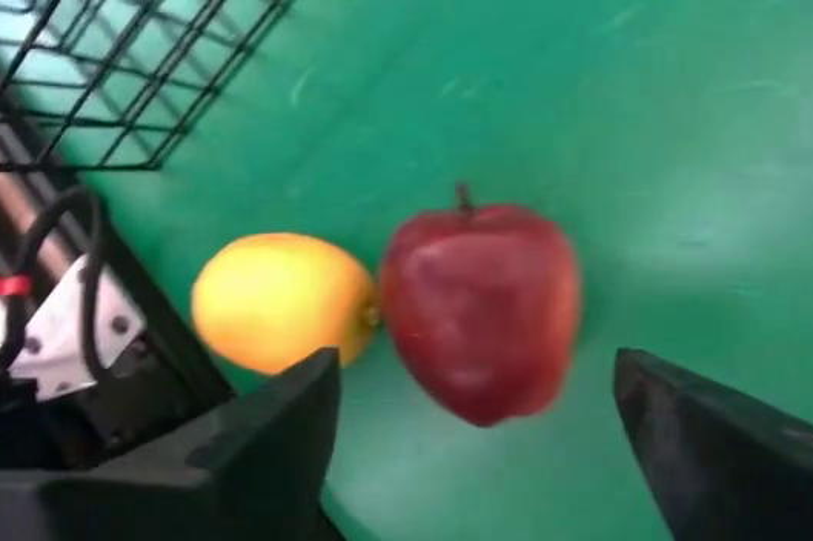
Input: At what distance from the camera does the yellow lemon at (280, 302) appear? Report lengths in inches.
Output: Roughly 7.0 inches.
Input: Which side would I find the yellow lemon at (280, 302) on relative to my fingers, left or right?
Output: Left for the yellow lemon at (280, 302).
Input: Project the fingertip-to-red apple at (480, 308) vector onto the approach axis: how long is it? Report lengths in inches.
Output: I'd say 1.6 inches.
